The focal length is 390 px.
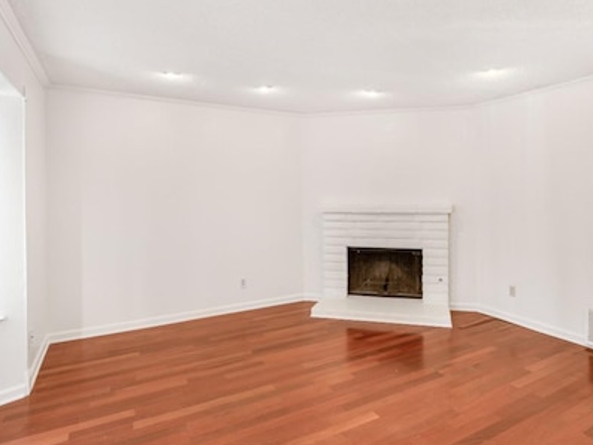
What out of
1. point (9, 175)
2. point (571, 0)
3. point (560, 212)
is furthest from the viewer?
point (560, 212)

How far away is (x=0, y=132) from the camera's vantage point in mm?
2921

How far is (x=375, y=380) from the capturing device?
2980 millimetres

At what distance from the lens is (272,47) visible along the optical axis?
2.76m

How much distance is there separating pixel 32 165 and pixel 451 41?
11.2ft

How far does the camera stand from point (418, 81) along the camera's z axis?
3.53 meters

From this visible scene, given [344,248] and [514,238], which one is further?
[344,248]

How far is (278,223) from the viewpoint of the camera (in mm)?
5054

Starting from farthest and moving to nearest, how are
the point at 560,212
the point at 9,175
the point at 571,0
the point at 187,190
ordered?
the point at 187,190
the point at 560,212
the point at 9,175
the point at 571,0

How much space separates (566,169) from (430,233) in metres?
1.63

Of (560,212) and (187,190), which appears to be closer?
(560,212)

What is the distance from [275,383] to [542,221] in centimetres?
305

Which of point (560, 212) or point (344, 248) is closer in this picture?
point (560, 212)

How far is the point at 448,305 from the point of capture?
15.2 feet

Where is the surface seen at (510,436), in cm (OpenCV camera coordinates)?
(126, 125, 221)

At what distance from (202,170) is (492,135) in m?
3.41

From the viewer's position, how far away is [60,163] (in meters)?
4.03

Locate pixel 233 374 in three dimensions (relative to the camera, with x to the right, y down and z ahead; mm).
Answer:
(-466, 1186, 3219)

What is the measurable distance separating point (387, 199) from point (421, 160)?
650 mm

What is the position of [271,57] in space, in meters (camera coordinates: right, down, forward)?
(-0.18, -1.30, 2.99)

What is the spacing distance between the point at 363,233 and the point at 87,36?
11.3 ft

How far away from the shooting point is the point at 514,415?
241 centimetres

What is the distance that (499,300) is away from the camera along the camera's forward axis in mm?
4285
